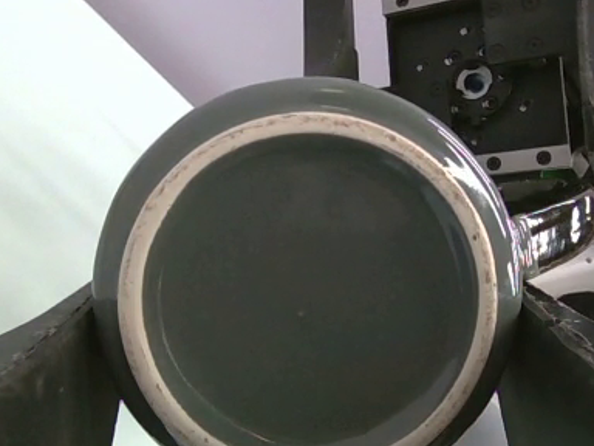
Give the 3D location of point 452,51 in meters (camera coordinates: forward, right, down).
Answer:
(0.270, 0.071, -0.077)

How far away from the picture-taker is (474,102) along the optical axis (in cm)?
26.3

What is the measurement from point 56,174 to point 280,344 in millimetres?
432

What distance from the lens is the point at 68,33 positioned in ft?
2.101

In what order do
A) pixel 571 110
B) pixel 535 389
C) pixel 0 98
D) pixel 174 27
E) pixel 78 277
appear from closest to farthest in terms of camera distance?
pixel 535 389 < pixel 571 110 < pixel 78 277 < pixel 0 98 < pixel 174 27

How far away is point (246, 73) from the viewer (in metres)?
0.772

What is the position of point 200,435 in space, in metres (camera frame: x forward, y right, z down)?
(0.114, -0.018, 0.040)

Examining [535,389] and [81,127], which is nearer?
[535,389]

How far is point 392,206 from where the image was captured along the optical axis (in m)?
0.111

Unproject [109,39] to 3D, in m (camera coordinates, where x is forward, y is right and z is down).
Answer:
(0.697, -0.216, -0.211)

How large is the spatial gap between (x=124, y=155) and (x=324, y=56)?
0.372 m

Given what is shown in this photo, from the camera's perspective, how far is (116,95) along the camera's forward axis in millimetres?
638

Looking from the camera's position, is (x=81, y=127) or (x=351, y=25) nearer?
(x=351, y=25)

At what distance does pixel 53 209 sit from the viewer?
1.539 feet

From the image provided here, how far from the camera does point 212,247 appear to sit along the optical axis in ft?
0.372

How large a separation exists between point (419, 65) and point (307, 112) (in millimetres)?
185

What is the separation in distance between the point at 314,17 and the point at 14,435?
0.220 meters

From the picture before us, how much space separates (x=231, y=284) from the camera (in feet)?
0.372

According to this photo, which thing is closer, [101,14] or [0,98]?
[0,98]

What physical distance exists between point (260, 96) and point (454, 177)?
0.038 m

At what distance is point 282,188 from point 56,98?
50.7 centimetres

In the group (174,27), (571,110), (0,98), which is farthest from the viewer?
(174,27)

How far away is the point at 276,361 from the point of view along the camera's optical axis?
0.115 meters
